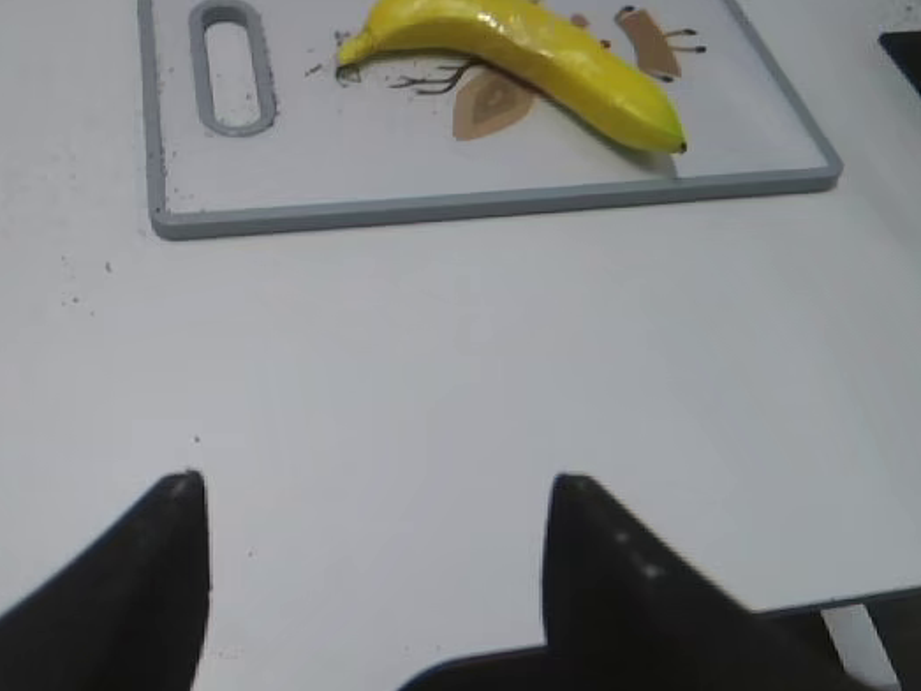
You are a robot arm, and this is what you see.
what's the forward distance to the plastic banana from the fingertips along the gripper's axis
Use inches. Just the number. Answer: 15.2
what's the forward distance to the cutting board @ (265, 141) from the fingertips along the gripper's axis
Use inches. Just the number. Answer: 13.8
Is the gripper lined up with the plastic banana to within 2 inches? (yes/no) Answer: no
